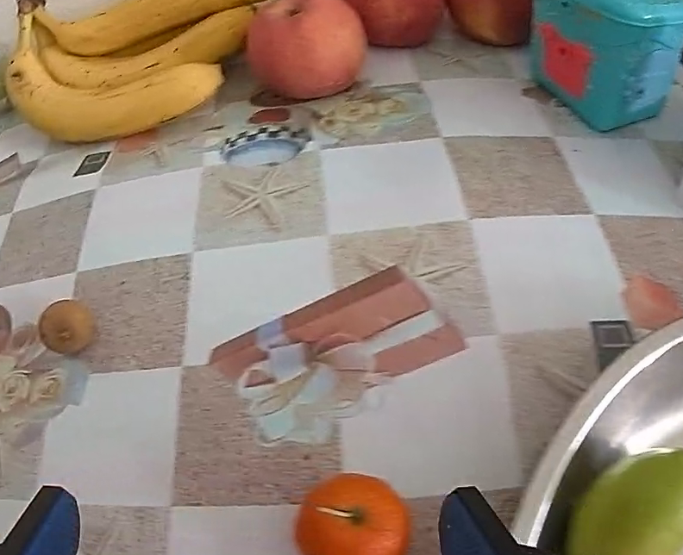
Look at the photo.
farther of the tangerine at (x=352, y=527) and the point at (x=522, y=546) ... the tangerine at (x=352, y=527)
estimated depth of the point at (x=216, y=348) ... 0.219 meters
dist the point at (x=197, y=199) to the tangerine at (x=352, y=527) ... 0.190 meters
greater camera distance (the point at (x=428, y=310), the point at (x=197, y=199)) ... the point at (x=197, y=199)
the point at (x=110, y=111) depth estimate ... 0.302 meters
